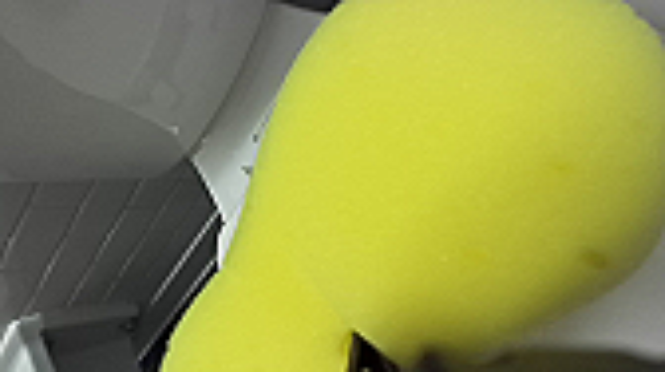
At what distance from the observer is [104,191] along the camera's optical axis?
0.614 meters

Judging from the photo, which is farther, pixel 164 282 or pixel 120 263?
pixel 164 282

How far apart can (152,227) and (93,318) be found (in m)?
0.275

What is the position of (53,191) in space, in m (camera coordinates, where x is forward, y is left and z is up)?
(0.550, 0.432, -0.005)

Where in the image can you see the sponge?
[437, 180]

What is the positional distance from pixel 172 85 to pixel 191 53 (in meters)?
0.038

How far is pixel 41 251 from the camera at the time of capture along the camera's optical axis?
2.021 ft

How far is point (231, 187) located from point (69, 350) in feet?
2.534

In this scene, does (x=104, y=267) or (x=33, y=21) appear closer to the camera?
(x=33, y=21)

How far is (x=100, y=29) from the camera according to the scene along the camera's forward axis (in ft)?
0.919

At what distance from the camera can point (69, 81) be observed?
0.290 meters

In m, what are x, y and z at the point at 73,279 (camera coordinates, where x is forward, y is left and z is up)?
(0.715, 0.520, -0.187)

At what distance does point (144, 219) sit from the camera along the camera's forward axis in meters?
0.727

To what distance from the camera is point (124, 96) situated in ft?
1.074

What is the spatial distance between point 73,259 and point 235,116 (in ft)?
1.762

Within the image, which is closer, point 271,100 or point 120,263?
point 271,100

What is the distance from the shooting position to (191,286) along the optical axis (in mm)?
1048

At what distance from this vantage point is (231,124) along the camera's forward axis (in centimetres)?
38.8
